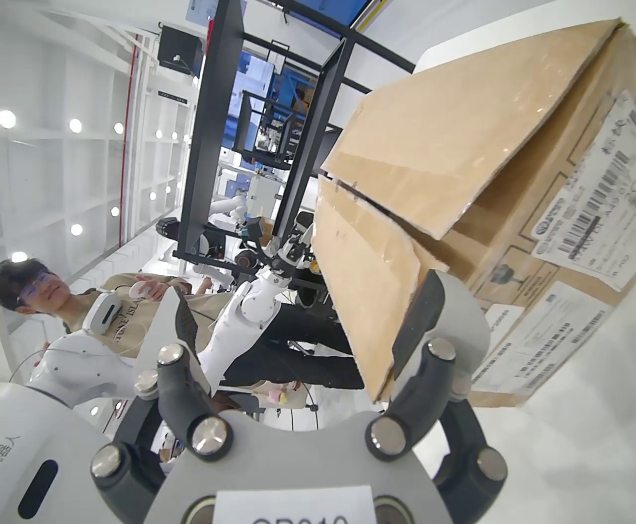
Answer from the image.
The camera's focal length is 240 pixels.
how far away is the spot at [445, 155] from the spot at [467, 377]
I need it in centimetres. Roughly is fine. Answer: Best guess: 12 cm.
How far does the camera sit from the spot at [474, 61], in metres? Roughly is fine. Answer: 0.14 m from the camera.
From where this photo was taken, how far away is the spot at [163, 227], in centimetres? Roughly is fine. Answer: The spot at [163, 227] sits about 166 cm away.
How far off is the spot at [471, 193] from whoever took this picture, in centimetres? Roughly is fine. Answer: Maybe 11 cm.
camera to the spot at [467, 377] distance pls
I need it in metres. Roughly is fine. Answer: Maybe 0.08 m.
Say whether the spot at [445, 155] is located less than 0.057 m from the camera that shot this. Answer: No
